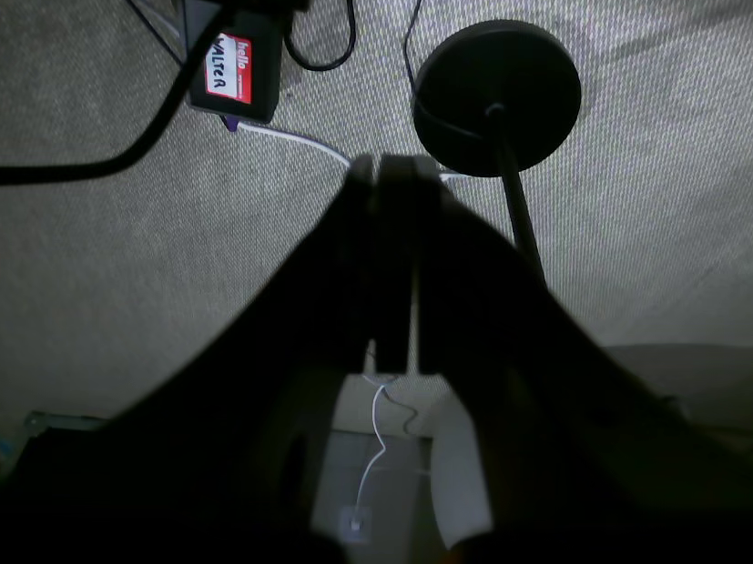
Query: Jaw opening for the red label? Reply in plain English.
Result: Around 0.049 m across.
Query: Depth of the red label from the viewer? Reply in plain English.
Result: The depth is 0.533 m.
